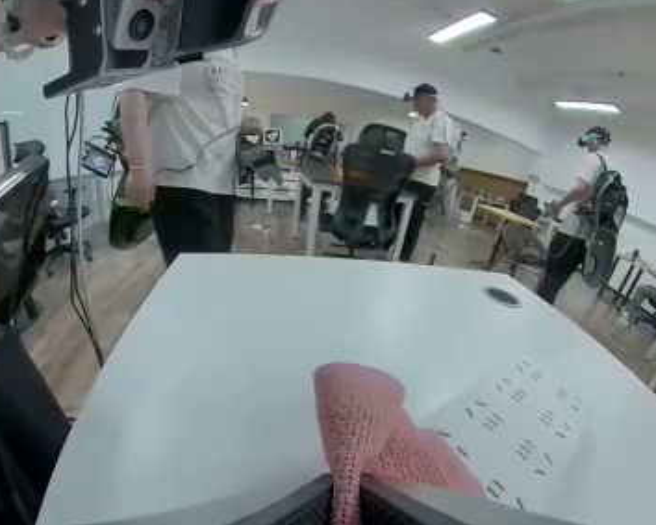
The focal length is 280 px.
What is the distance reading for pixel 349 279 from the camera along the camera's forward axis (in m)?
0.389

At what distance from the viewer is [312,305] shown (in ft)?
1.026

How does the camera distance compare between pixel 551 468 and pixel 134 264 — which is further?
pixel 134 264

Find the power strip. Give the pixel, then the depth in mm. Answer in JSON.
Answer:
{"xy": [530, 410], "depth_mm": 147}

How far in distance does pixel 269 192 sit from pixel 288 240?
1689 mm

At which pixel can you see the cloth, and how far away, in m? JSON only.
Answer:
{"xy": [362, 442], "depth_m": 0.097}

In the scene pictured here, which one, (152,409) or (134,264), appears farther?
(134,264)

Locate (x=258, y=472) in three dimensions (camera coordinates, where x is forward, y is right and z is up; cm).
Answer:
(12.9, -4.2, -11.4)

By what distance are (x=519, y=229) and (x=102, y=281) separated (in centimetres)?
395.0

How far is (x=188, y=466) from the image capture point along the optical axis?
12.6 cm

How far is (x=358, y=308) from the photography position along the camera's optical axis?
31.7 cm

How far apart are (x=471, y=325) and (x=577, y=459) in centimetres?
19.1

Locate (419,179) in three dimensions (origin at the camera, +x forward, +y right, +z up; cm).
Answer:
(225.2, 71.6, 69.0)

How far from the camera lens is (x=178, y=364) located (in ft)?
0.673

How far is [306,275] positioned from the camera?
38.4 centimetres

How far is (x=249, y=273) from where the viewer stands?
37.2cm

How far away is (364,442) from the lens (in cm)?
9.7

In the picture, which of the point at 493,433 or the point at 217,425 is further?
the point at 217,425

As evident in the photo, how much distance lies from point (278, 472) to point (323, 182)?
199.0 cm
